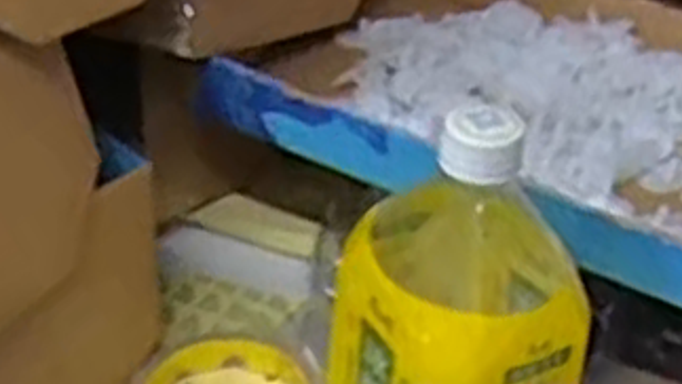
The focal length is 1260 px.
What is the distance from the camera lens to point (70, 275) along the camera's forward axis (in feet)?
1.694

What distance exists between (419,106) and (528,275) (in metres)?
0.122

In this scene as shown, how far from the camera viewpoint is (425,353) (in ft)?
1.507

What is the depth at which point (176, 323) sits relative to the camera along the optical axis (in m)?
0.659

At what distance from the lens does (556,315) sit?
46.6 centimetres

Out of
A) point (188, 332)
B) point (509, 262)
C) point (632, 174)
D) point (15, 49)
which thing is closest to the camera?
point (15, 49)

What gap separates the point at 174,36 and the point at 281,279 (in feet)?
0.529

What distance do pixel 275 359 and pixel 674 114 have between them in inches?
9.18

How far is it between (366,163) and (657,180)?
14.3 centimetres

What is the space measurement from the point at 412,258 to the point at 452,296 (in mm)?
24

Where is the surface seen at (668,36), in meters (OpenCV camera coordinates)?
(0.176, -0.083, 0.673)

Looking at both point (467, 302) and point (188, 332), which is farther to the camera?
point (188, 332)

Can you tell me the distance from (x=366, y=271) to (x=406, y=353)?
35 millimetres

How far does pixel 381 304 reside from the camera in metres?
0.475

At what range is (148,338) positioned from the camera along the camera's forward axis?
0.583 metres

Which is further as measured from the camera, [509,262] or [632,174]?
[632,174]

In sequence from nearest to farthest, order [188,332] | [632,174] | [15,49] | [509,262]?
1. [15,49]
2. [509,262]
3. [632,174]
4. [188,332]

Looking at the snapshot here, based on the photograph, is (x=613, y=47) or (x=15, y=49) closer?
(x=15, y=49)

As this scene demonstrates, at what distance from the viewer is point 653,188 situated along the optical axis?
1.930ft

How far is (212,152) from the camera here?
70.6cm

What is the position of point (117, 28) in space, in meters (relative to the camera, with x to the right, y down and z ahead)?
(-0.101, -0.074, 0.578)

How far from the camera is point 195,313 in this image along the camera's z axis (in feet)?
2.180

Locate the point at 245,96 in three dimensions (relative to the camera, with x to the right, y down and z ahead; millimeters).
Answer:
(-43, -44, 580)
